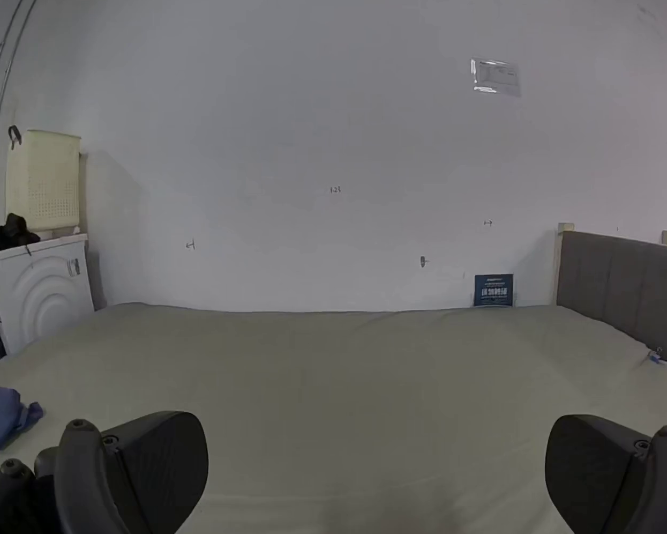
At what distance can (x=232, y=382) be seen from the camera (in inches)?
25.74

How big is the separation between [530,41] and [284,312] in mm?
1618

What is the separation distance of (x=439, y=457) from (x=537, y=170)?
3.857 ft

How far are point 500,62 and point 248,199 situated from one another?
1209 mm

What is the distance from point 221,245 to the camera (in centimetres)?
122.9

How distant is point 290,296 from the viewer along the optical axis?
1.23 m

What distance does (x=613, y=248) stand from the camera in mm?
672

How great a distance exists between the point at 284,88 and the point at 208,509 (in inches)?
51.22

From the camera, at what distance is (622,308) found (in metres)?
0.61

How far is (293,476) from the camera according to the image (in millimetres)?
381

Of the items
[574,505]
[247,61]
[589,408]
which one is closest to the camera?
[574,505]

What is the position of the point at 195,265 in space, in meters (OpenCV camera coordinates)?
(-0.606, -0.006, 1.257)

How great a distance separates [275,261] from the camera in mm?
1213

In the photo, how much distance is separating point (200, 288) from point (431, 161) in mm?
1097

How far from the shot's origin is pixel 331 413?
21.18 inches

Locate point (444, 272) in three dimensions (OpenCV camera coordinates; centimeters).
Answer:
(44.0, 2.3, 114.9)

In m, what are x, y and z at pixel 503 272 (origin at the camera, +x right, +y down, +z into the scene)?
(0.699, 0.022, 1.120)

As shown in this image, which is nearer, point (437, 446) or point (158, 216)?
point (437, 446)

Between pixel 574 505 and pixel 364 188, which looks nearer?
pixel 574 505

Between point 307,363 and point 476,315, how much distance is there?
0.63 meters

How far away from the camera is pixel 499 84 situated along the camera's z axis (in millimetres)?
988

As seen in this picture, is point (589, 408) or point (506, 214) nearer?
point (589, 408)

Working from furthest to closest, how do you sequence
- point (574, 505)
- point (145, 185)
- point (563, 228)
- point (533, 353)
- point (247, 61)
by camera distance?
point (145, 185), point (247, 61), point (563, 228), point (533, 353), point (574, 505)
